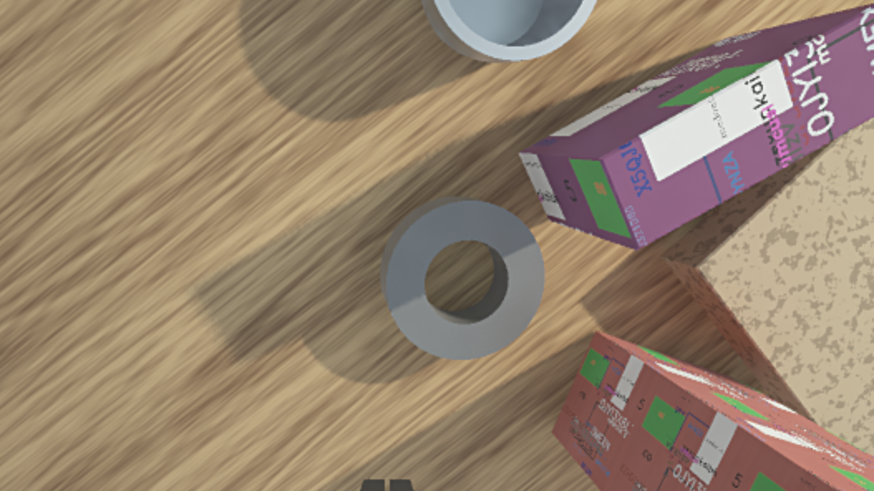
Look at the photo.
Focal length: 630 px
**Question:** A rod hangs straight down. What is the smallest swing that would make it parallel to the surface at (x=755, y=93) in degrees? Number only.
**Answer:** 90

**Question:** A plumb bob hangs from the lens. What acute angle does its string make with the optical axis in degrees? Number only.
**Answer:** 15

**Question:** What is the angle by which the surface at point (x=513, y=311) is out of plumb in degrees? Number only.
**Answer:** 90

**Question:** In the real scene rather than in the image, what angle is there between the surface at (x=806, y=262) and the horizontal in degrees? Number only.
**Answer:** 0

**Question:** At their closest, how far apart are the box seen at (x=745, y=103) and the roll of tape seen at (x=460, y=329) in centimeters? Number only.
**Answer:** 1.3

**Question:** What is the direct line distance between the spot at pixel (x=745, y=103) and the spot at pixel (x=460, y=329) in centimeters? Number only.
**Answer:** 11.7

